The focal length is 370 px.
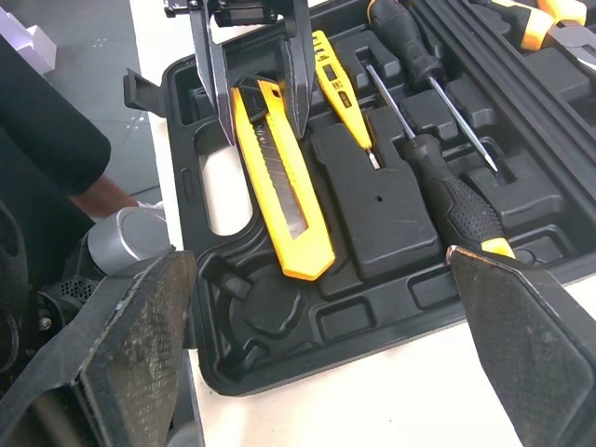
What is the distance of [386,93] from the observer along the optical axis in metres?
0.214

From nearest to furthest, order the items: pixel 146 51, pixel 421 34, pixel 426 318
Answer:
pixel 426 318 → pixel 421 34 → pixel 146 51

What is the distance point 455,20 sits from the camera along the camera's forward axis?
216 millimetres

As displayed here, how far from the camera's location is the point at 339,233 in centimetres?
18.6

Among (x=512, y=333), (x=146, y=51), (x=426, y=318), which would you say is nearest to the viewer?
(x=512, y=333)

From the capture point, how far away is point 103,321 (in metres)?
0.061

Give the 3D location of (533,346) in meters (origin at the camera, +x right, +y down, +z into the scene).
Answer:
(0.042, 0.021, 0.065)

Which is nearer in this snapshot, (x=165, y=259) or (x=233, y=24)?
(x=165, y=259)

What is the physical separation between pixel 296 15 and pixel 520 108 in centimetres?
12.7

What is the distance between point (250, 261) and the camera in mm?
184

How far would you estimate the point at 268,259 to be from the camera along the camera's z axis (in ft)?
0.605

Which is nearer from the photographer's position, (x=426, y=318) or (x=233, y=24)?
(x=426, y=318)

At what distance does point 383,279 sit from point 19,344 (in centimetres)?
19.3

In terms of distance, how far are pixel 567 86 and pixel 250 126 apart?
16.4cm

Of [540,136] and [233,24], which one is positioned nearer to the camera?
[540,136]

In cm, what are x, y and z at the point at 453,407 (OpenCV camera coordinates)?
(6.2, 7.1, 14.4)

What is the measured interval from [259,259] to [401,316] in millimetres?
73

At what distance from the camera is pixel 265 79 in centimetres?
22.3

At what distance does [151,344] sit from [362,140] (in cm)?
16.4

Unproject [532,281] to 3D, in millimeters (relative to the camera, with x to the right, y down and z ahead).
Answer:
(44, 10, 67)

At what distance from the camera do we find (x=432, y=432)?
0.464 ft

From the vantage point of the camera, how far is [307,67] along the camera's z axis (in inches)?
7.91

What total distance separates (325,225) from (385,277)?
0.036 metres
